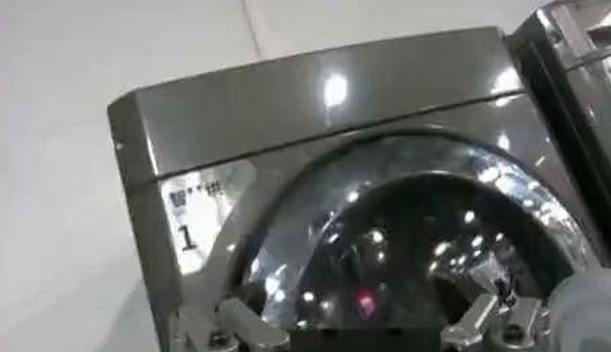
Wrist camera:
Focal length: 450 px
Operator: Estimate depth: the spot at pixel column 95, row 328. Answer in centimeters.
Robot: 111.3
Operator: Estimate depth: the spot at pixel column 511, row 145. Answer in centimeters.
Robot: 66.6
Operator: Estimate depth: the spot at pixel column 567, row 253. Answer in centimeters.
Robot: 59.2
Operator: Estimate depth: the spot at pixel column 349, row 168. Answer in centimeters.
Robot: 58.7
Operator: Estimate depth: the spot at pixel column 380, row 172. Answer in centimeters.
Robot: 59.0
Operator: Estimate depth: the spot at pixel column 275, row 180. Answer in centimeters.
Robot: 58.4
